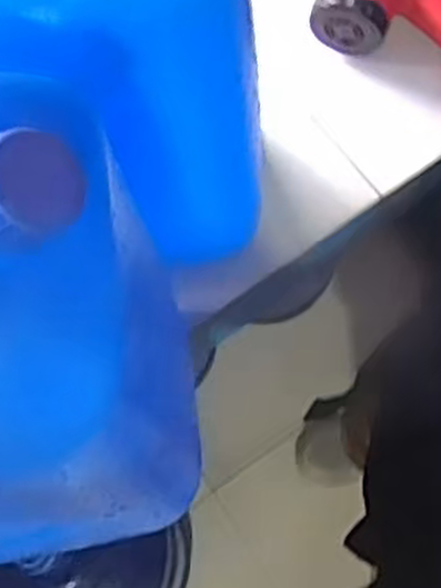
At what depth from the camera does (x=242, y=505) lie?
1.580 meters

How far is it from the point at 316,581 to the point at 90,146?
1.386 metres

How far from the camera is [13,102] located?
315 millimetres

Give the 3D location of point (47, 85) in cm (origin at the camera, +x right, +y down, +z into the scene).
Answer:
(-7.2, -8.7, 34.7)

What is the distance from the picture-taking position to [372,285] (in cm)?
117.0

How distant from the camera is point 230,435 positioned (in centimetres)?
160.1

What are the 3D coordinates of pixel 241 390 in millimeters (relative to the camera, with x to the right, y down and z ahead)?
(41, 177, 1619)

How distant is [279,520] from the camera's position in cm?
158.7

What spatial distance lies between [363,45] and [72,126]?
1.605 feet

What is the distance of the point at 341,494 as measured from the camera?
1599 mm

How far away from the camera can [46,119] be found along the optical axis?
314mm

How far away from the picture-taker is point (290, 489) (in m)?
1.594

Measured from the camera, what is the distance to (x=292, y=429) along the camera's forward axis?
1600 mm

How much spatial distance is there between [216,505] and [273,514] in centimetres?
10.8

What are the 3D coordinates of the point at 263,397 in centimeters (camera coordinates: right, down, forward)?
(8.3, 19.0, 162.7)
